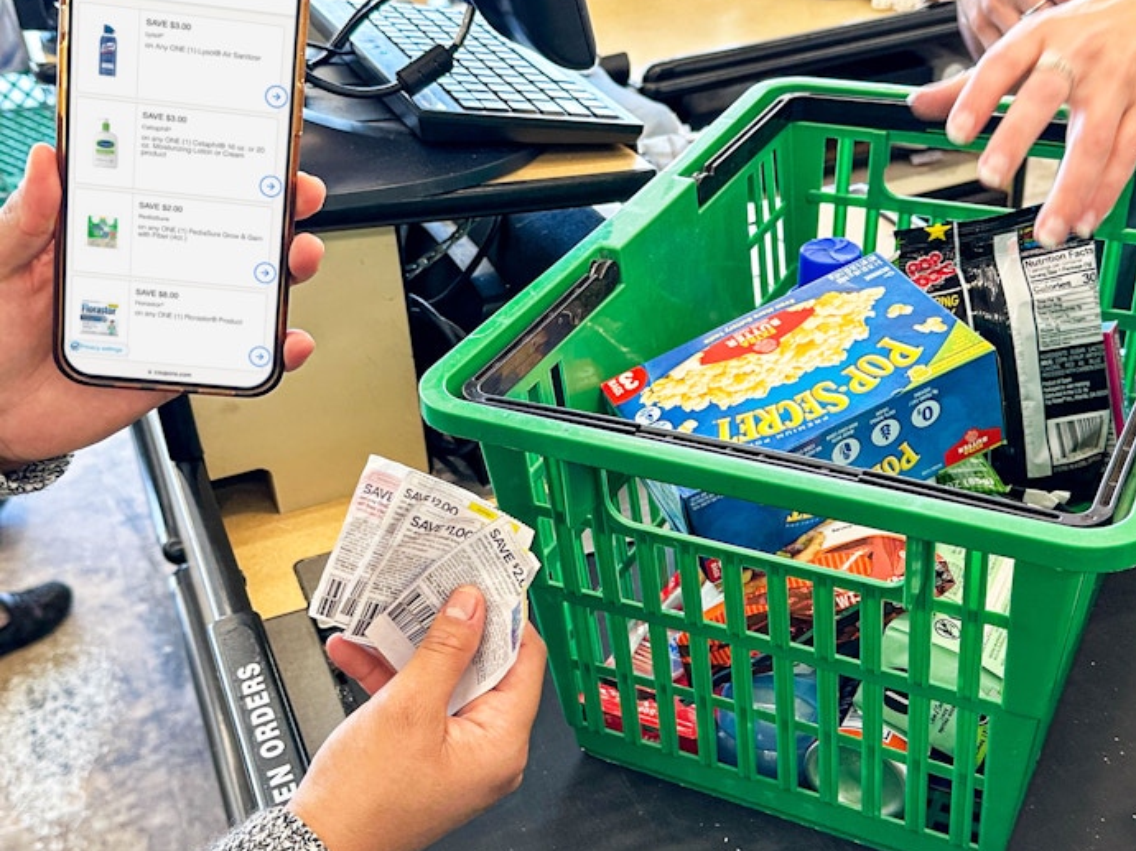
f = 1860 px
How far off is the pop secret popcorn box @ <820, 392> from whoever took this picture (millimeters)? A rough figure will do. Return JSON.
Answer: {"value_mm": 787}
How far apart, point to point, are the snack bag @ <1028, 338> and the pop secret popcorn box @ <820, 392> (millimeters)? A rough figure will do. Return JSON.
Answer: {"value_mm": 116}
depth of the snack bag @ <1028, 338>
Answer in millimeters. A rough figure will do. Return JSON.
Answer: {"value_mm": 843}
